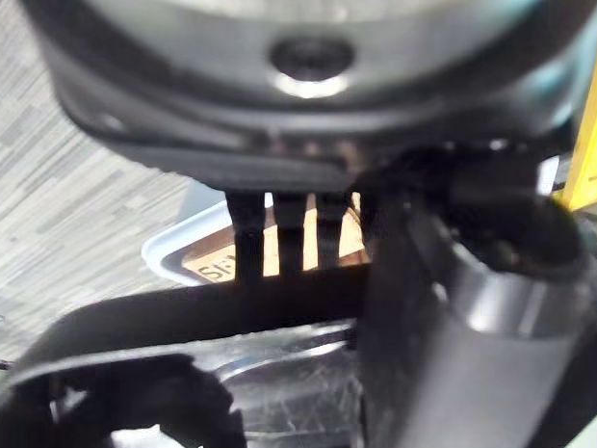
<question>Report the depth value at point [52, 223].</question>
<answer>Around 1263 millimeters.</answer>
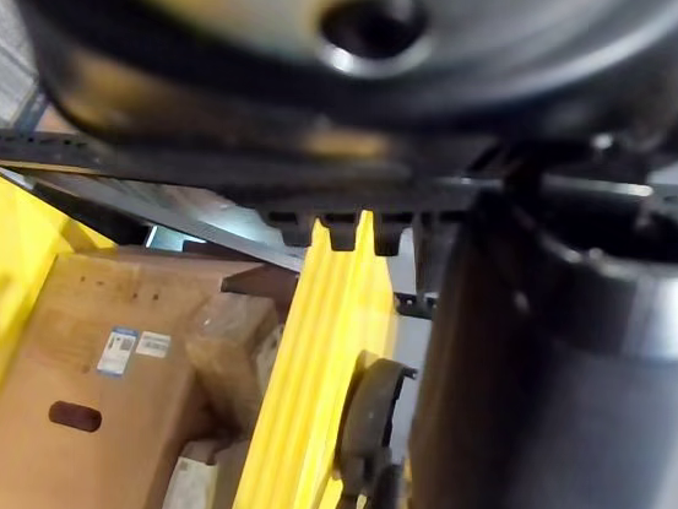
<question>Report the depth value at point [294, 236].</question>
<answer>Around 106 millimeters.</answer>
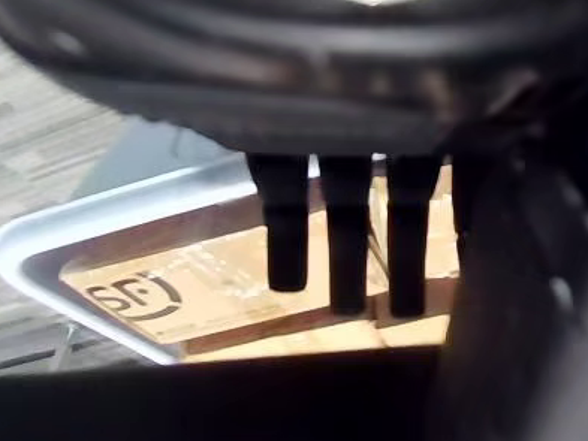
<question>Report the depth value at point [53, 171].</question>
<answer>Around 1222 millimeters.</answer>
